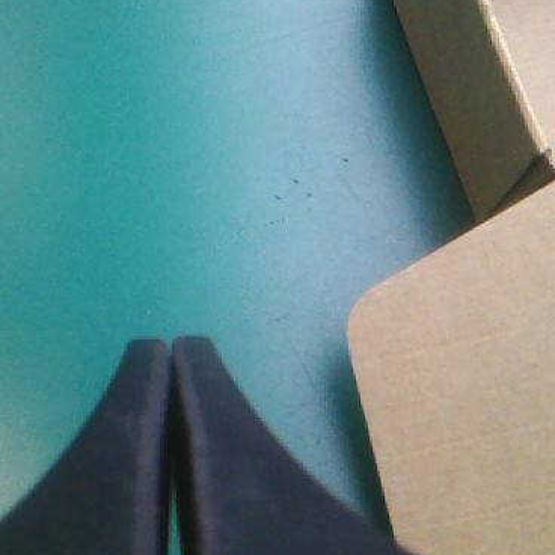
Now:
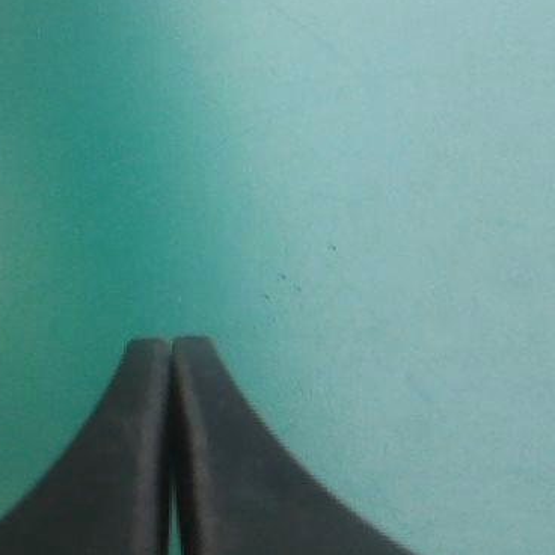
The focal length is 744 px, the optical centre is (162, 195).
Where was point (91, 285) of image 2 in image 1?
[113, 163]
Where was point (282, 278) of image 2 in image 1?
[292, 176]
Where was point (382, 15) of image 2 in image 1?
out of view
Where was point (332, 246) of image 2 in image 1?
[342, 152]
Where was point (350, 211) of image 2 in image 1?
[363, 121]
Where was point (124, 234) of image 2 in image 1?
[148, 119]
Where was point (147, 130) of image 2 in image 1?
[179, 21]
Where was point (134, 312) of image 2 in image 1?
[152, 192]
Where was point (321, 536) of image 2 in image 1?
on the gripper
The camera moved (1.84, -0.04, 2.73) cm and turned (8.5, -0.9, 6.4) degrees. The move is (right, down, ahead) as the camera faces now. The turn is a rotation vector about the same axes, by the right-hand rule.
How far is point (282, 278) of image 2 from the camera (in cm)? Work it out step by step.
In image 1: (292, 176)
Lens distortion: small
Without the rotation = (292, 176) rotated by (-8.5, 0.9, -6.4) degrees = (308, 271)
Disparity in x = 308 − 282 = 26 px
Pixels from centre = 308 − 162 = 146 px
Depth = (focal length × move right − pixels from centre × move ahead) / disparity = (744 × 1.84 − 146 × 2.73) / 26 = (1368.96 − 398.58) / 26 = 970.38 / 26 = 37.3 cm
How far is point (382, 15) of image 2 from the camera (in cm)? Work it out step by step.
In image 1: out of view, so can't triangulate
Estimated depth ≈ 44.0 cm
